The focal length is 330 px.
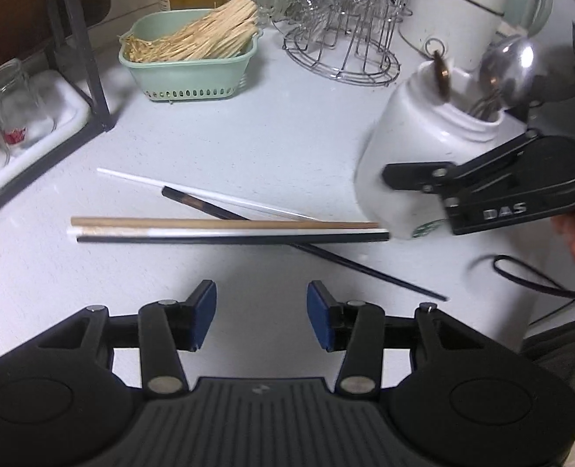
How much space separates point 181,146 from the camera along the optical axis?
0.275 m

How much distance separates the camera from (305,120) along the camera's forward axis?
1.037 ft

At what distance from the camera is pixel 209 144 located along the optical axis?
0.921 feet

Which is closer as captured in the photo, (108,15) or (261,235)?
(261,235)

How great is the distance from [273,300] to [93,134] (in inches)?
8.98

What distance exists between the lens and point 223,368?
189mm

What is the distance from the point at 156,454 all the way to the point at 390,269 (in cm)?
22.5

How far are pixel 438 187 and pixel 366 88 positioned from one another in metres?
0.247

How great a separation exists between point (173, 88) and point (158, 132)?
0.046 meters

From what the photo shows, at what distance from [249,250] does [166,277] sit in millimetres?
62

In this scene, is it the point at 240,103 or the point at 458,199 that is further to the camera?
the point at 240,103

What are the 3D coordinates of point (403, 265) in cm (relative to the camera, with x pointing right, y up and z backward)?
(9.1, -2.6, -24.7)

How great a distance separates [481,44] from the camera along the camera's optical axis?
406mm

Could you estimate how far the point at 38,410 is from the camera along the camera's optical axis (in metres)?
0.042

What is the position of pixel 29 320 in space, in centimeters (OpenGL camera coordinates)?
(-18.2, -6.7, -17.5)

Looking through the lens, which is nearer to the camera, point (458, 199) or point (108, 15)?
point (458, 199)

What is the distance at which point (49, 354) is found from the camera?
5.9 cm

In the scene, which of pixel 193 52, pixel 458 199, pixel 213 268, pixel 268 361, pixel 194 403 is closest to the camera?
pixel 194 403

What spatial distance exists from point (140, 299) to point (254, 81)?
26.4 centimetres

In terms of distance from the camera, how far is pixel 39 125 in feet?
0.794

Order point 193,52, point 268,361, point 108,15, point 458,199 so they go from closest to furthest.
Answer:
point 458,199
point 268,361
point 193,52
point 108,15

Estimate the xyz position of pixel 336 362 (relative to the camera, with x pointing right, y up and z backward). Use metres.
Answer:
(0.033, -0.084, -0.202)

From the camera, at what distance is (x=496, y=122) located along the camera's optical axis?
16.6 cm
